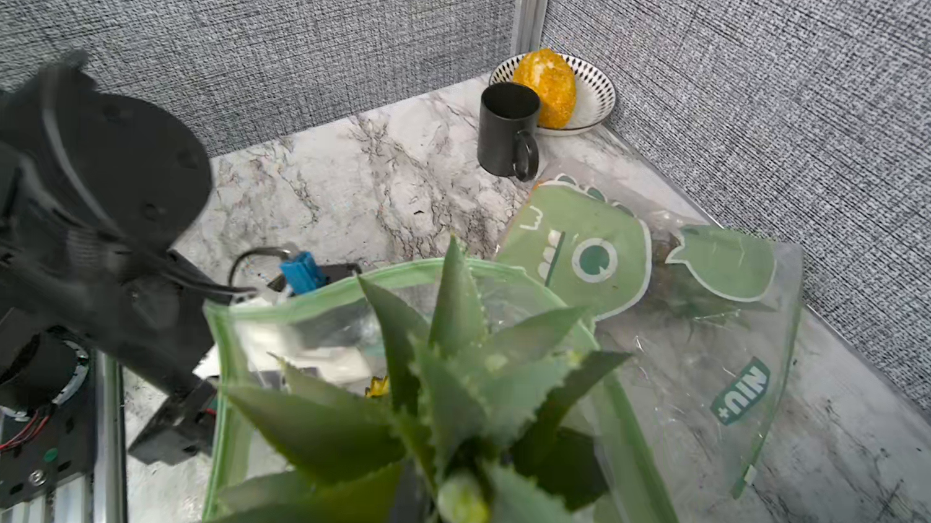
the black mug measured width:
0.077 m
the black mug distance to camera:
0.604 m
